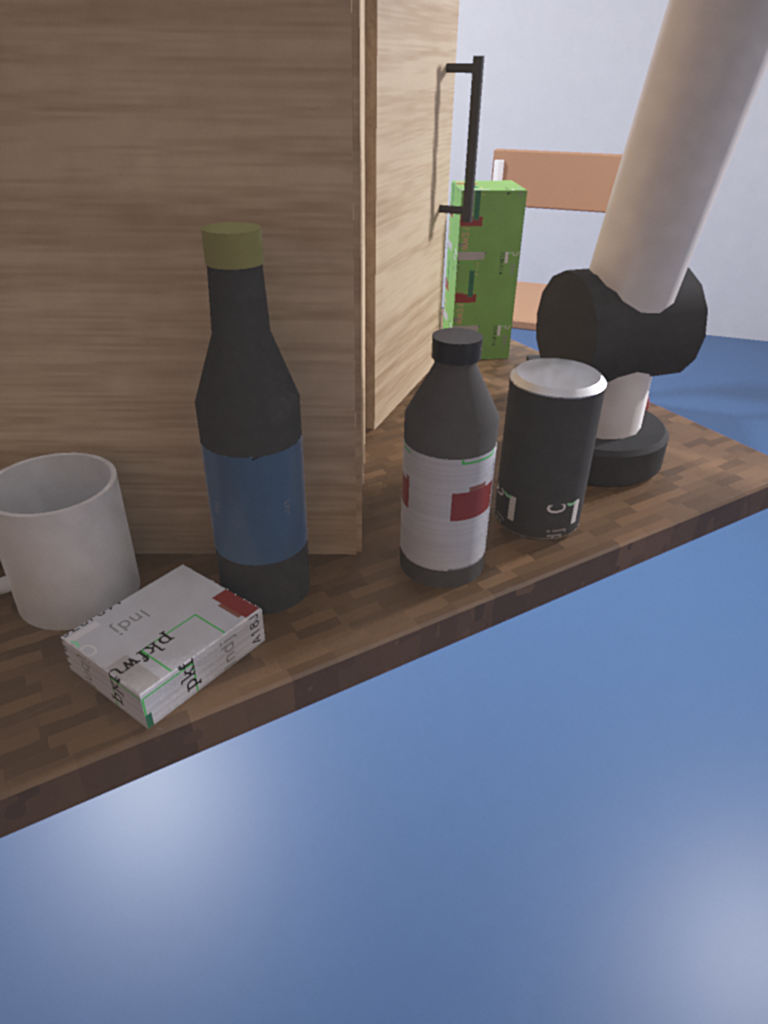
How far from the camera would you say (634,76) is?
114.50 inches

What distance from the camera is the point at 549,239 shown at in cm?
332.9

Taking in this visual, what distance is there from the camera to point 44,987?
95.9 cm

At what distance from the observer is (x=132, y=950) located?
3.280 ft

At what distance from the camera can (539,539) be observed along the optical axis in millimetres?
527

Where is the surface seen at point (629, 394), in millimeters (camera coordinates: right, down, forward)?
(202, -97, 577)

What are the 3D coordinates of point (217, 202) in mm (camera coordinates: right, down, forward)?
(-91, -169, 384)

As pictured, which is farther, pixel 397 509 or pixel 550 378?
pixel 397 509

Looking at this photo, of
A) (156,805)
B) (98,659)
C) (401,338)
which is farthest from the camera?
(156,805)

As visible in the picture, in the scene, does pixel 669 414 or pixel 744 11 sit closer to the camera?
pixel 744 11

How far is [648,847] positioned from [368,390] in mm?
929

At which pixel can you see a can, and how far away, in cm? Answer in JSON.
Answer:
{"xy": [547, 447], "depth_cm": 48.5}

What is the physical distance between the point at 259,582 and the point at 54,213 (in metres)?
0.239

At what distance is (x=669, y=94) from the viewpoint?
17.43 inches

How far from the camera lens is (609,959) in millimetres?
998

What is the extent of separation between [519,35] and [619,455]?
3.103m

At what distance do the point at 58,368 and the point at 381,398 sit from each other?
317mm

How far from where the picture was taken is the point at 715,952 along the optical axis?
1.008 meters
